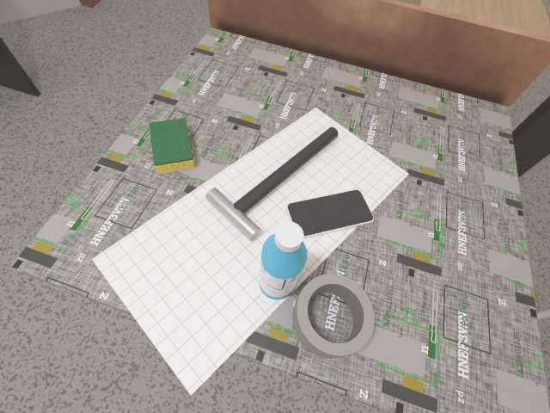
Query: Please estimate how far the sponge at pixel (171,145) lies from the hammer at pixel (265,187).
a) 274 millimeters b) 561 millimeters c) 191 millimeters d) 392 millimeters
Result: c
Query: the depth at the sponge at pixel (171,145)?
a) 543 millimeters b) 1097 millimeters c) 268 millimeters d) 2219 millimeters
Result: a
Query: The bottle at pixel (282,261) and the hammer at pixel (265,187): which is further from the camera?
a) the bottle b) the hammer
Result: b
Query: How much larger is the depth of the spot at pixel (338,42) than that of the spot at pixel (292,160)?
a) 194 millimeters b) 409 millimeters c) 861 millimeters
Result: a
